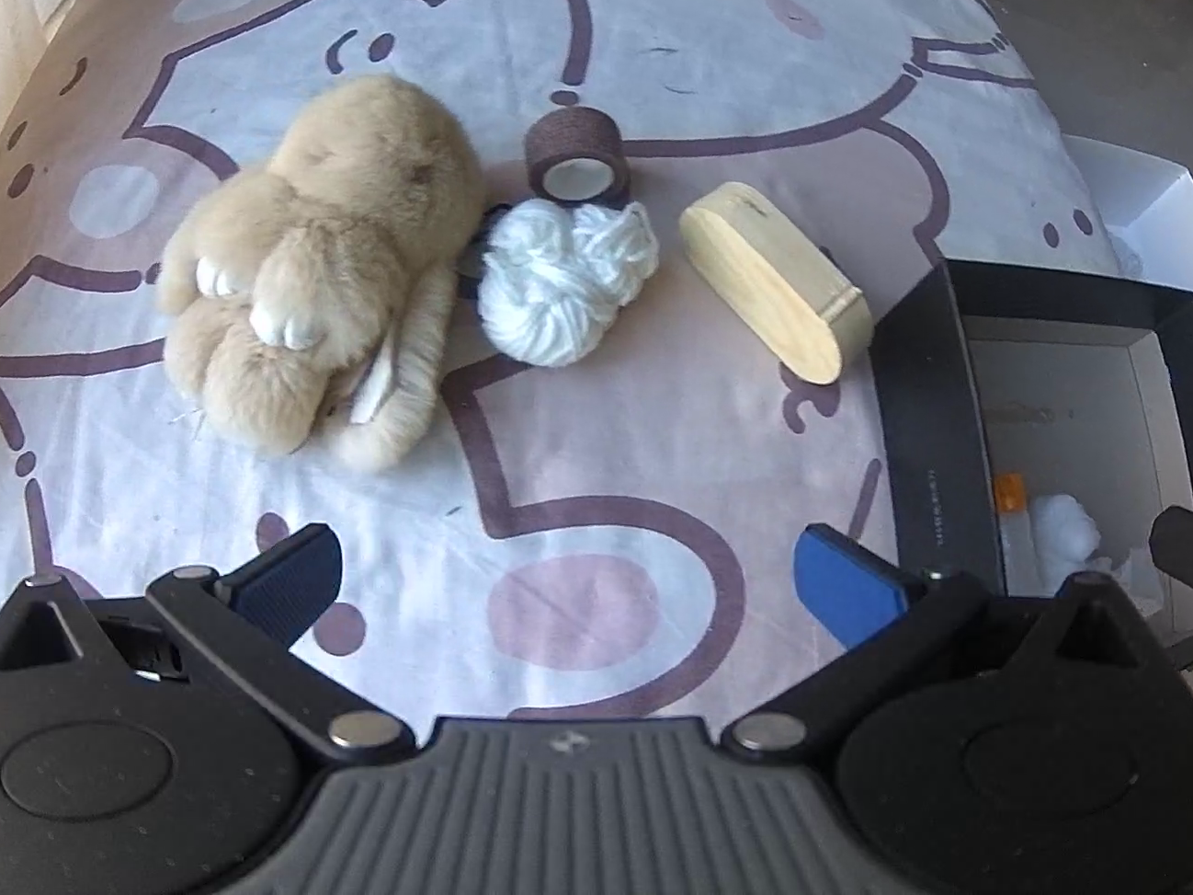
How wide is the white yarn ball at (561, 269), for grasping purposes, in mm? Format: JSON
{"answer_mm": 62}
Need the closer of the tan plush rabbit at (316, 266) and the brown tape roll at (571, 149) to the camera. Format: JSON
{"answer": "tan plush rabbit"}
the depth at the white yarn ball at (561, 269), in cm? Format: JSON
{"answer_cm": 25.1}
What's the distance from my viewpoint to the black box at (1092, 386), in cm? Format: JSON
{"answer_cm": 29.3}
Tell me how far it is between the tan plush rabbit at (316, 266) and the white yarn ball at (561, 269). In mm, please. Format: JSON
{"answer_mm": 88}
